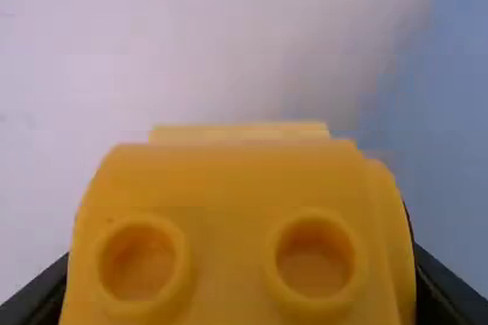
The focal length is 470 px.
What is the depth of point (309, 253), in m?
0.061
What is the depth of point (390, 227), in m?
0.071
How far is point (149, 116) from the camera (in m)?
0.157
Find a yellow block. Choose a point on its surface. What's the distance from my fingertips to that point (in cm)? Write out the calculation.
Where the fingertips would meet: pixel (248, 268), depth ~ 9.5 cm
Yellow block: pixel (233, 319), depth ~ 5.5 cm
Forward = object depth - fingertip depth = 5.5 - 9.5 = -4.0 cm
Right of the fingertips ~ -0.2 cm
Down from the fingertips ~ -0.8 cm
Straight-line distance = sqrt(forward**2 + right**2 + down**2) = sqrt((-4.0)**2 + (-0.2)**2 + (-0.8)**2) = 4.1 cm
